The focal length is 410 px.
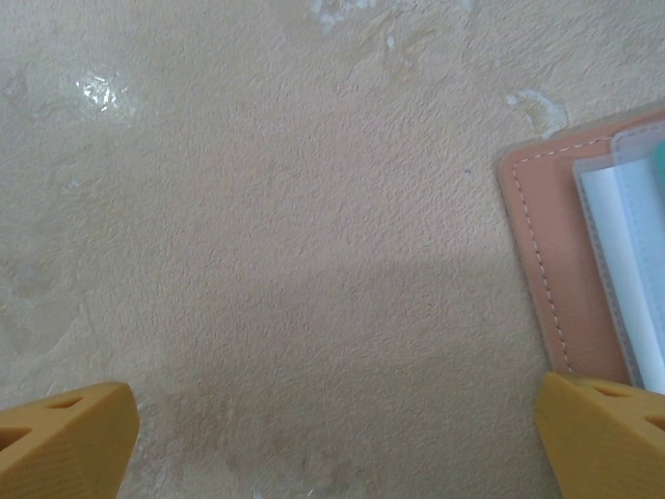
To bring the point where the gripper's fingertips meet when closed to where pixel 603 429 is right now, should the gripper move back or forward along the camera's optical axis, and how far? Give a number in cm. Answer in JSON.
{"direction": "back", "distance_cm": 2.2}

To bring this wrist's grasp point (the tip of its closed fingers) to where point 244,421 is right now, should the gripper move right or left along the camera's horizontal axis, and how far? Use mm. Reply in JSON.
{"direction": "left", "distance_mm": 22}

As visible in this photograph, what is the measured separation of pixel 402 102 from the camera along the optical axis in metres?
0.102

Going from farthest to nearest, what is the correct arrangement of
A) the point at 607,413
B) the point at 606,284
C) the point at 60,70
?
1. the point at 60,70
2. the point at 606,284
3. the point at 607,413

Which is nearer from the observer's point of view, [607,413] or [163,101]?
[607,413]

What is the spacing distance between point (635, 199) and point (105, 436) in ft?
0.414

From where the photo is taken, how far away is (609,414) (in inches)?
2.77

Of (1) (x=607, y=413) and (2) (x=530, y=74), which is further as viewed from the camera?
(2) (x=530, y=74)

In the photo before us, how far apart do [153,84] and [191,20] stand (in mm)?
21

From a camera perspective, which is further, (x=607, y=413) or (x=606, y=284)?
(x=606, y=284)

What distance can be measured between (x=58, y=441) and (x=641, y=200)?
0.127 meters

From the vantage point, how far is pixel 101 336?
110mm

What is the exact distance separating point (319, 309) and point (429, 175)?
0.142ft

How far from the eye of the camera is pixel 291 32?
4.23 inches

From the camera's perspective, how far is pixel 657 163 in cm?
9.1

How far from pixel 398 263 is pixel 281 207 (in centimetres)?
3.3

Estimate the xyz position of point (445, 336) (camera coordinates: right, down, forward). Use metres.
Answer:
(0.028, 0.022, 0.098)

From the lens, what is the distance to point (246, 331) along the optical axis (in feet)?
0.344

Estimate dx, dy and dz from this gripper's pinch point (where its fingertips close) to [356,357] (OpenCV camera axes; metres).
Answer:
(0.006, -0.007, 0.007)

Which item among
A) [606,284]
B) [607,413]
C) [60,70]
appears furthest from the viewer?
[60,70]

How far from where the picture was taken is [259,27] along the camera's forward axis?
10.9 cm

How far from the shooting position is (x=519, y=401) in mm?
95

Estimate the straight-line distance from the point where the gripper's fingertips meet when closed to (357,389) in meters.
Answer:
0.009

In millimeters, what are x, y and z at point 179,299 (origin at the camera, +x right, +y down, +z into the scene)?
(-40, 14, 108)

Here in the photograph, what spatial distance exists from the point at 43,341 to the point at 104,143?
0.058 meters

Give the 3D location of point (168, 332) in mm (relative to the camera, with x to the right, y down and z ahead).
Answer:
(-43, 23, 108)

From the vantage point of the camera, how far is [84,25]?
0.116 m
